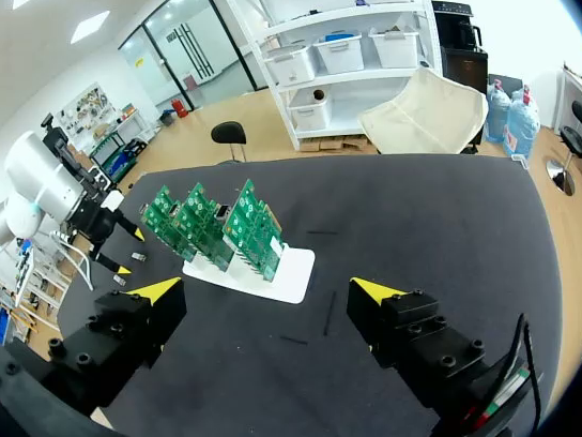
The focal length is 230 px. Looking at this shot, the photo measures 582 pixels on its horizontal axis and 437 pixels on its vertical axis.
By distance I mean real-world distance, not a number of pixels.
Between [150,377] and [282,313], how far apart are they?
259 millimetres

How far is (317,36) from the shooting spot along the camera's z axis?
1.32 m

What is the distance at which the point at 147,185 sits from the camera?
2.145ft

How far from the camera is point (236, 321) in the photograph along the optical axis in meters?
0.28

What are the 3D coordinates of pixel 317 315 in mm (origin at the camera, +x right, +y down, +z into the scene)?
(33, 119, 259)

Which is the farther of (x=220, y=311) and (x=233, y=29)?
(x=233, y=29)

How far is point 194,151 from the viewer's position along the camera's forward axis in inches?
97.52

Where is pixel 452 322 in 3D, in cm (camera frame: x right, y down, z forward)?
(18.6, 12.2, 19.0)

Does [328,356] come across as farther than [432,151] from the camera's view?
No

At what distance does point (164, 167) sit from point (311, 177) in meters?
2.74

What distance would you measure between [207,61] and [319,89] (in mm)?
2684

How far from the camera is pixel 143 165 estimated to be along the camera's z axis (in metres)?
2.90

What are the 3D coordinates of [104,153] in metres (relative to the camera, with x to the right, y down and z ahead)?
(-3.237, -1.077, 2.817)

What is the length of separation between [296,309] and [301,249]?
91 mm

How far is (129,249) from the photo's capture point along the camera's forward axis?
0.47 metres

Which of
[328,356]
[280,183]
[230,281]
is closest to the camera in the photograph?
[328,356]

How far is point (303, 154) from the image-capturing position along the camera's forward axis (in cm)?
170.4

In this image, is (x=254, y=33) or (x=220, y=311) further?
(x=254, y=33)

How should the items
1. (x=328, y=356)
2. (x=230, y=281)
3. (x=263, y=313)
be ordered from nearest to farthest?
1. (x=328, y=356)
2. (x=263, y=313)
3. (x=230, y=281)

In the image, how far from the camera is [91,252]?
0.33m

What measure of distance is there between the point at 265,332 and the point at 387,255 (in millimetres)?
185

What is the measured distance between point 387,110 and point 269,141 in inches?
49.16

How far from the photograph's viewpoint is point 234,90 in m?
3.21
